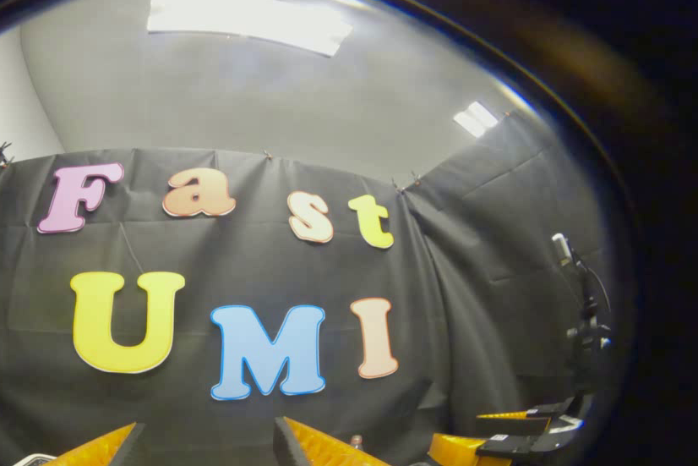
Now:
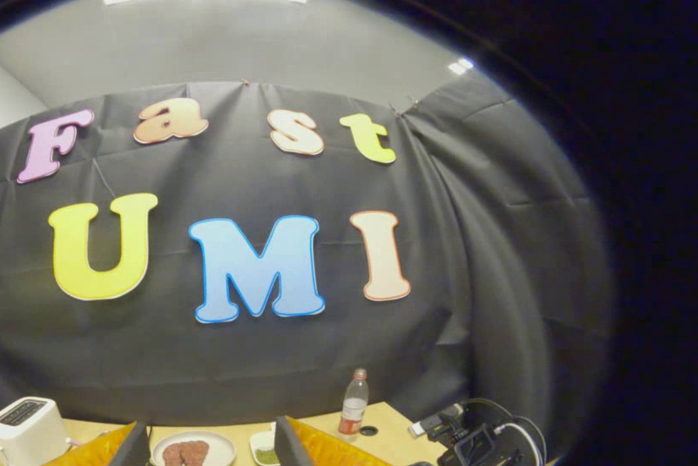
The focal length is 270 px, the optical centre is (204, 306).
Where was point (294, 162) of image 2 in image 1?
[307, 249]
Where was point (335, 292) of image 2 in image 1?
[333, 372]
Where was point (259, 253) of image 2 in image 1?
[273, 339]
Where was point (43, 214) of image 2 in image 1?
[64, 273]
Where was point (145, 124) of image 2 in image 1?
[175, 194]
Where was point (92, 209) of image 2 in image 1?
[118, 280]
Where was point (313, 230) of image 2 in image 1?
[319, 319]
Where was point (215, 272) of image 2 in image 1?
[232, 356]
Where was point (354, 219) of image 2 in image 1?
[354, 306]
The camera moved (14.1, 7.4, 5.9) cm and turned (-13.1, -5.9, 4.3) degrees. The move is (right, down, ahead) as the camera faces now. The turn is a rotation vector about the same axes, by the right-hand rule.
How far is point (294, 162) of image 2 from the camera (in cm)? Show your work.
Match in image 1: (307, 249)
Lens distortion: too large to triangulate
Depth by eye ~ 72.1 cm
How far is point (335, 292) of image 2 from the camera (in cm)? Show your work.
Match in image 1: (333, 372)
Lens distortion: too large to triangulate
Depth by eye ~ 73.5 cm
